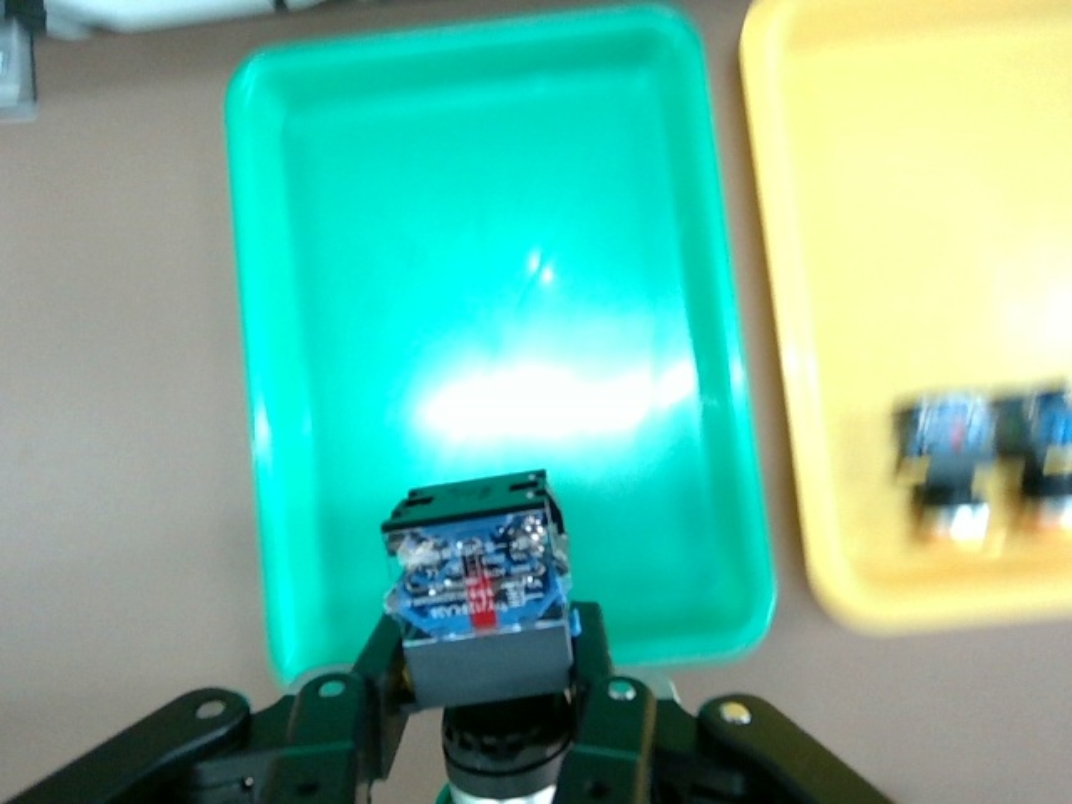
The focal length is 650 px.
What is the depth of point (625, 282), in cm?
35.3
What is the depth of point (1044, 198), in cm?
35.3
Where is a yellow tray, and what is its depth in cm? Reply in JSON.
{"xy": [910, 121], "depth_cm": 35.6}
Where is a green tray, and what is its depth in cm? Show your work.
Location: (486, 283)
Opposite edges: (249, 370), (737, 328)
Size in pixels = sqrt((737 - 249)^2 + (370 - 328)^2) = 490 px
Actual size ≈ 25.1 cm
Distance from the camera = focal length * actual size / size in pixels = 650 * 25.1 / 490 = 33.3 cm
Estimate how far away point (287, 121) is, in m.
0.36
